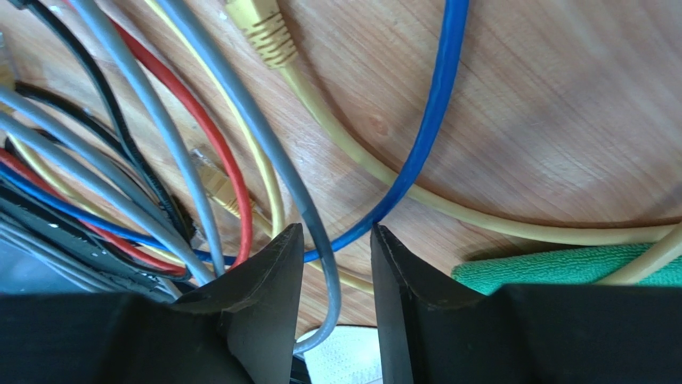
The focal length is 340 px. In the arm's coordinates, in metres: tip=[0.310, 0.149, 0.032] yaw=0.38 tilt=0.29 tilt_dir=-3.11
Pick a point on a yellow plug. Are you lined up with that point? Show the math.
Yellow plug: at (257, 17)
Going straight down, the gripper lands at: (335, 230)
Offset right in the picture ≈ -0.022 m
Offset up in the picture ≈ 0.084 m
Picture right, in the arm's axes = (cos(yaw), sin(yaw)) = (cos(0.38), sin(0.38)) = (0.929, 0.371)
Picture up, in the arm's axes = (-sin(yaw), cos(yaw)) = (-0.371, 0.929)
Move = offset right × picture right + offset up × picture up = -0.022 × (0.929, 0.371) + 0.084 × (-0.371, 0.929) = (-0.052, 0.070) m
Target = tip + move = (0.310, 0.149) + (-0.052, 0.070) = (0.258, 0.219) m
Distance to move = √((-0.052)² + 0.070²) = 0.087 m
Lined up (within 0.02 m)? 0.087 ≥ 0.02, so no
